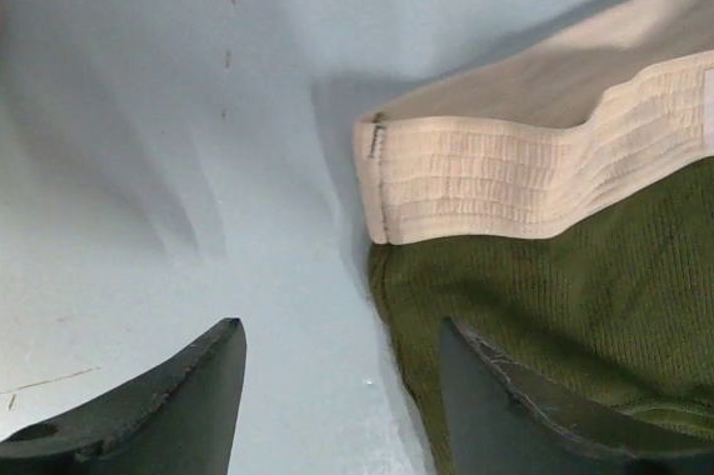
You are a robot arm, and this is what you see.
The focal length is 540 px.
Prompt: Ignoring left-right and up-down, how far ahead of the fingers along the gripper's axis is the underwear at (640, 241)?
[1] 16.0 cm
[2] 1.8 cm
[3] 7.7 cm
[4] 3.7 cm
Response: [4]

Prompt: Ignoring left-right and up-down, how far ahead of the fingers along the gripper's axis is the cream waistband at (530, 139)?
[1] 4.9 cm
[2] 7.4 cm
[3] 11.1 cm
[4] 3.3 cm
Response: [1]

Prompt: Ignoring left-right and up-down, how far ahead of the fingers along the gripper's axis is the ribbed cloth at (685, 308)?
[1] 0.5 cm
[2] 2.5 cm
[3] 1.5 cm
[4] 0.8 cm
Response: [2]

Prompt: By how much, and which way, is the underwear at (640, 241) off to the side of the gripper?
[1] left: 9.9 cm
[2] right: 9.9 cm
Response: [2]

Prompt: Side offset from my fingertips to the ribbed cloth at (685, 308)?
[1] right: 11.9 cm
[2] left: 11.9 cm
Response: [1]

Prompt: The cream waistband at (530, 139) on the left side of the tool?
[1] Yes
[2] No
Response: [2]

